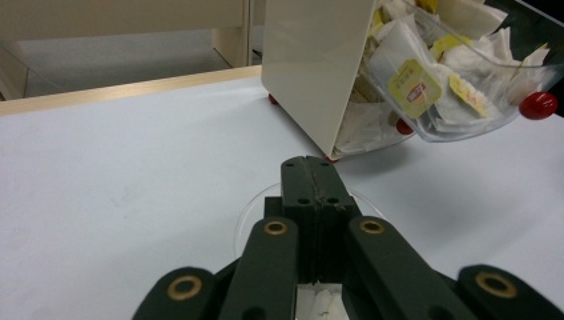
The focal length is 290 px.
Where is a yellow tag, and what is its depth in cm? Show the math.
Position in the image: (414, 88)
Edge pixels: (397, 73), (429, 106)
Size in the image = √((429 - 397)² + (106 - 73)²) = 46 px
Physical size ≈ 3.0 cm
Depth = focal length × physical size / size in the image = 290 × 3.0 / 46 = 18.9 cm
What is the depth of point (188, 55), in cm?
203.3
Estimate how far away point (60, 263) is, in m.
0.19
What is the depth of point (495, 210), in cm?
27.8
